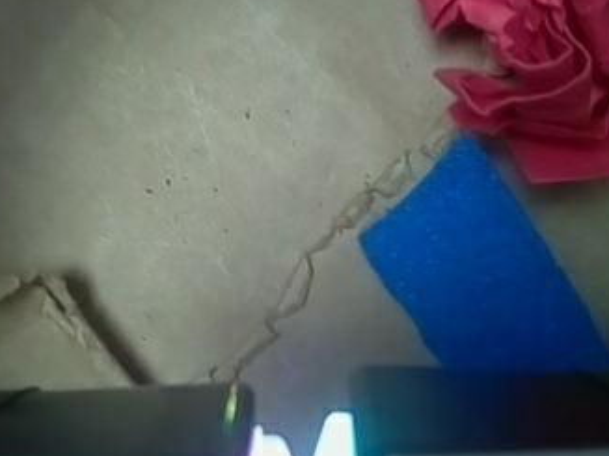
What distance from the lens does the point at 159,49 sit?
13.0 cm

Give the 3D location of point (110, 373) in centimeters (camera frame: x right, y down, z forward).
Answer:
(-4.1, 3.1, 12.9)

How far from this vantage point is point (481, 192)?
0.12 metres

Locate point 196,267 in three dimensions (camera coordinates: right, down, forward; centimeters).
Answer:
(-2.3, 0.9, 13.3)

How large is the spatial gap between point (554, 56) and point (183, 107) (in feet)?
0.25

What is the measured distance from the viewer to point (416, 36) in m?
0.13

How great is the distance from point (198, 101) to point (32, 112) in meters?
0.04

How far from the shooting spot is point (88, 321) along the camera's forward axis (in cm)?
13.3

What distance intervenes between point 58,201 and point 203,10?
0.172 feet

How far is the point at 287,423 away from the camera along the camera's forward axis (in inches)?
5.24

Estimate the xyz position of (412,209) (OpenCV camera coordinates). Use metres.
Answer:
(0.022, -0.004, 0.127)

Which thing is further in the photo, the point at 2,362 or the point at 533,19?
the point at 2,362

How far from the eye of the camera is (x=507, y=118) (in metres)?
0.10

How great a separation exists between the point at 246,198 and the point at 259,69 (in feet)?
0.09

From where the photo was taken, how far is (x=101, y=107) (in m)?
0.13

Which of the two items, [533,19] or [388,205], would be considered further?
[388,205]

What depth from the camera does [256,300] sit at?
13.3cm

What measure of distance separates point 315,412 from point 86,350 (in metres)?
0.05

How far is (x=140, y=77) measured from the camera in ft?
0.43

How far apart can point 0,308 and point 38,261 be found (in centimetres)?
1.3
